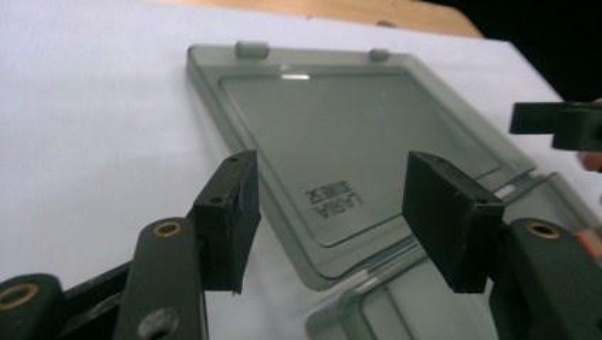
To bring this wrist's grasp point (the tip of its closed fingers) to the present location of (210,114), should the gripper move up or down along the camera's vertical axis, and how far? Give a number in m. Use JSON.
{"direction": "up", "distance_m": 0.035}

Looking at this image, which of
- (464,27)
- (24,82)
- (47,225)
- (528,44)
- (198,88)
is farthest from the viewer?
(528,44)

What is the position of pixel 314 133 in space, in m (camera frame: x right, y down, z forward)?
(0.009, -0.021, 0.181)

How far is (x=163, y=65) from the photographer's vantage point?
160mm

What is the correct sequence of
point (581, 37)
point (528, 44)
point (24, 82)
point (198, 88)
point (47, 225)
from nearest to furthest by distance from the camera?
point (47, 225), point (24, 82), point (198, 88), point (581, 37), point (528, 44)

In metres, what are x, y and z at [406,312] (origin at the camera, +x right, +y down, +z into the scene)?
(0.051, 0.068, 0.144)

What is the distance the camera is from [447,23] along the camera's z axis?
449mm

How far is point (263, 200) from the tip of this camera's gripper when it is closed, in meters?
0.041

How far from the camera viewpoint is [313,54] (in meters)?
0.224

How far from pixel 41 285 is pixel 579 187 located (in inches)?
16.18

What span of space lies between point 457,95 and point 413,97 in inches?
2.73

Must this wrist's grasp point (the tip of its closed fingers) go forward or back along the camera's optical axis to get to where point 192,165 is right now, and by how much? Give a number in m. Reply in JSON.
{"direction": "forward", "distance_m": 0.025}

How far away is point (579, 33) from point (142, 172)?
1023 millimetres

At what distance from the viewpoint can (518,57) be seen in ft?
1.475

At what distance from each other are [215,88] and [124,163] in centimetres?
6.1

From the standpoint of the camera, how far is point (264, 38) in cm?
20.9

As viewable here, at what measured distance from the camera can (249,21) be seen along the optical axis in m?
0.212

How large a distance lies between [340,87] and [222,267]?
171 millimetres

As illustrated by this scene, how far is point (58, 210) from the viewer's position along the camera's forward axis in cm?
10.6

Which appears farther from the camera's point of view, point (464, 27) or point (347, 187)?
point (464, 27)

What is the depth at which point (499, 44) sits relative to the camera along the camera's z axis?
441mm

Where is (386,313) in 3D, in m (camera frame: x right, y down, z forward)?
(0.040, 0.066, 0.139)

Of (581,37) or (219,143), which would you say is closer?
(219,143)

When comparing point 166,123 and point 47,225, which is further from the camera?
point 166,123

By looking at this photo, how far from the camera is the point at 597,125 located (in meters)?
0.179

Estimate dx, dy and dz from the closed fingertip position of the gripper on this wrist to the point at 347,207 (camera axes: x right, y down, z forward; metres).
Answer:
(0.014, 0.013, 0.049)
